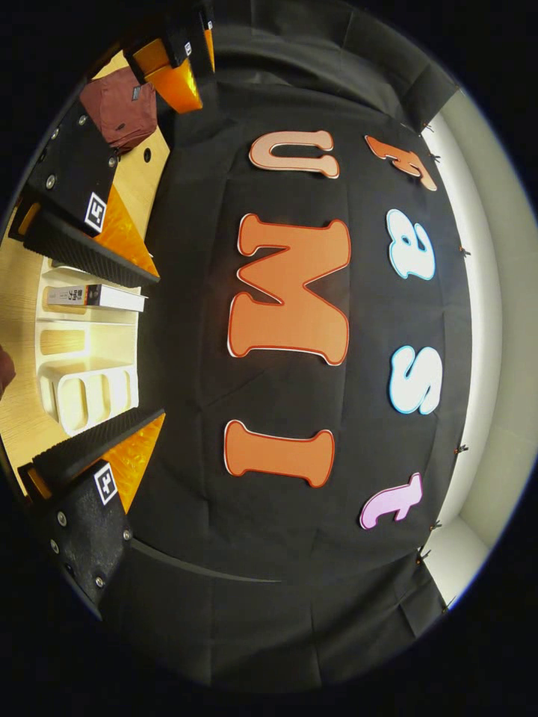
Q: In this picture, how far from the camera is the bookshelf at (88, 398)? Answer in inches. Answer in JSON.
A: {"answer_in": 11.4}
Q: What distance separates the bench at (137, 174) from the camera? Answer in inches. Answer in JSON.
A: {"answer_in": 18.0}
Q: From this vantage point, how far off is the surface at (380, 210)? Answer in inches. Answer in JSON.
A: {"answer_in": 20.9}
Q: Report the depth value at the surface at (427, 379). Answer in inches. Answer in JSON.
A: {"answer_in": 21.6}
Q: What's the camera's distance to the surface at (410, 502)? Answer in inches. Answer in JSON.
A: {"answer_in": 20.9}
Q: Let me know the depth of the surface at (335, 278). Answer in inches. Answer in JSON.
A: {"answer_in": 20.4}
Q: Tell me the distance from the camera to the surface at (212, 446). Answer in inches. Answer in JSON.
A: {"answer_in": 22.2}
